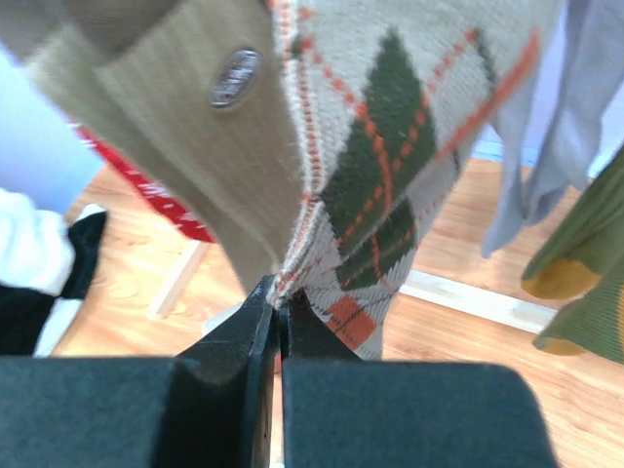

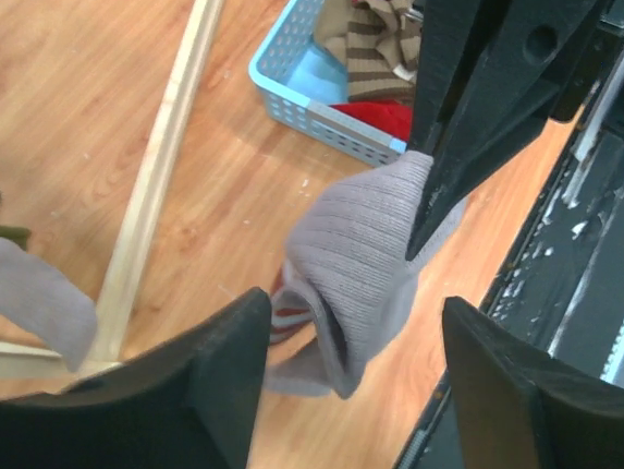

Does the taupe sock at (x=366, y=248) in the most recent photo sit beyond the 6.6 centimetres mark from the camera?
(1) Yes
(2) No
1
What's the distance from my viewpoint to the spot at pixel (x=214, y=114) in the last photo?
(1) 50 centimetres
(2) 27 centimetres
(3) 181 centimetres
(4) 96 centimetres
1
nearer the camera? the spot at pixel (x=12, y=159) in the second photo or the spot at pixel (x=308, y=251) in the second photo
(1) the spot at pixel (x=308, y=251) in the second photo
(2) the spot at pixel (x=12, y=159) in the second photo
1
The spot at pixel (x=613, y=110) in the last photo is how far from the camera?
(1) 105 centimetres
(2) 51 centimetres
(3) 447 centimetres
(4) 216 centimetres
2
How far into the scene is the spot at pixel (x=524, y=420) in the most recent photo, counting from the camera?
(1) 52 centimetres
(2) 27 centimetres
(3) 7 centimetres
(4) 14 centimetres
3
